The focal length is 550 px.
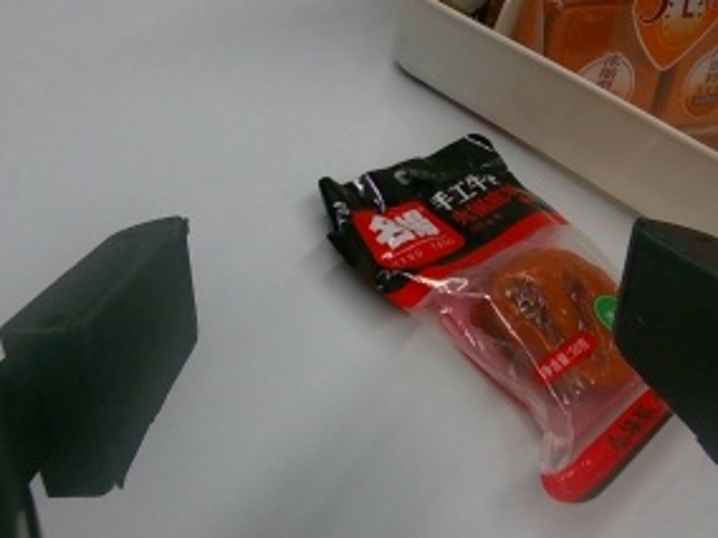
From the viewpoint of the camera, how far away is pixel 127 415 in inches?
3.05

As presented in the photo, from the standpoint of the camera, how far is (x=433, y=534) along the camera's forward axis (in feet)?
0.537

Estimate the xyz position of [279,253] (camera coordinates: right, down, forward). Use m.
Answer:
(-0.031, -0.006, 0.219)

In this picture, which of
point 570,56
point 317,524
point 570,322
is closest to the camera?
point 317,524

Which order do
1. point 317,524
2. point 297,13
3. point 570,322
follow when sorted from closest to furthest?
point 317,524, point 570,322, point 297,13

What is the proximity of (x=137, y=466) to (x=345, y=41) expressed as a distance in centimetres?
25.9

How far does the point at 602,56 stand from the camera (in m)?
0.260

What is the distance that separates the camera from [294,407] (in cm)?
18.0

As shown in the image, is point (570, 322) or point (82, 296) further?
point (570, 322)

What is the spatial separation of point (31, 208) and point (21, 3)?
0.482 ft

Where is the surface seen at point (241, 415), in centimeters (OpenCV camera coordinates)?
(-3.7, 4.7, 17.5)

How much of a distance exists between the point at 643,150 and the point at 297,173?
15.8 centimetres

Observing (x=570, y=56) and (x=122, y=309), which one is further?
(x=570, y=56)

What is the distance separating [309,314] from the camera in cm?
20.4

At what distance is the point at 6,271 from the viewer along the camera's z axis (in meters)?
0.191

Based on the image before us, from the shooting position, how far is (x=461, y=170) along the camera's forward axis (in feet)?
0.861

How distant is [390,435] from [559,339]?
68mm

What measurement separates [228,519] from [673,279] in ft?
0.434

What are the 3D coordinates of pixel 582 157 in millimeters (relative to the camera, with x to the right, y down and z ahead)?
(111, -55, 270)

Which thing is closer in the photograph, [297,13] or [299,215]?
[299,215]

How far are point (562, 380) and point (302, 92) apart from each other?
0.635ft

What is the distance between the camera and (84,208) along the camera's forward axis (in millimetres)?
214

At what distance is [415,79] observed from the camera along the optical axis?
315 millimetres
